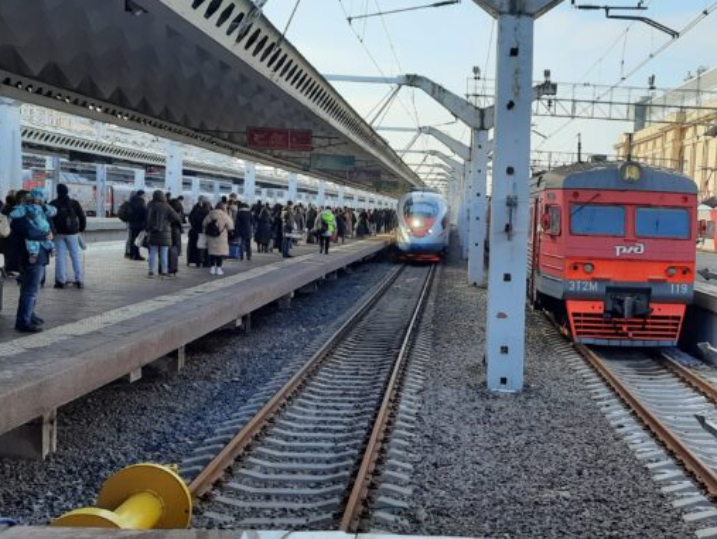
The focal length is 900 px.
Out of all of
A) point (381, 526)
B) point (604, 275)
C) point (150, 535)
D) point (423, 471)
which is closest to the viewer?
point (150, 535)

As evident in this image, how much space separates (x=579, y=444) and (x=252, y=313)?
11167mm

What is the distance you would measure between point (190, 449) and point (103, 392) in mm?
2803

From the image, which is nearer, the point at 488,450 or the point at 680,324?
the point at 488,450

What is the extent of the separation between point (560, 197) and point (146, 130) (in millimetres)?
9957

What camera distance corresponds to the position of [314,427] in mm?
8981

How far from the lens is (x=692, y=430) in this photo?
892 centimetres

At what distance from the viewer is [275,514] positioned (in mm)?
6514

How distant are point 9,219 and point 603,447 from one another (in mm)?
7447

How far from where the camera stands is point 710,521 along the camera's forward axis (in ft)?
20.1

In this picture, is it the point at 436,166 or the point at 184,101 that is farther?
the point at 436,166

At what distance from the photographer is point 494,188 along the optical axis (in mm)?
11331

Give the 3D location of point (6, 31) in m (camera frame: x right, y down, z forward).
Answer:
(-4.04, -2.77, 11.27)

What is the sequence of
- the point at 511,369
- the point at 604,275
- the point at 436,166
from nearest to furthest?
the point at 511,369
the point at 604,275
the point at 436,166

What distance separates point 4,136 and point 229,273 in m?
5.15

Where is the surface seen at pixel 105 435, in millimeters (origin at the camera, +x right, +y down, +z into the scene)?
(-2358, 1577, 8952)

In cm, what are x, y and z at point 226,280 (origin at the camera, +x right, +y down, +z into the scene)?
(-243, 22, 1764)

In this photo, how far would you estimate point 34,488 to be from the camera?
7278mm

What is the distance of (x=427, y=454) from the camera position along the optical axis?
7.79 m

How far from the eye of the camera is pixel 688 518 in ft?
20.1

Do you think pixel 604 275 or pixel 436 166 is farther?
pixel 436 166

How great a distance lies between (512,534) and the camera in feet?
19.3

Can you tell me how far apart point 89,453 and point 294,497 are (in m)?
2.36
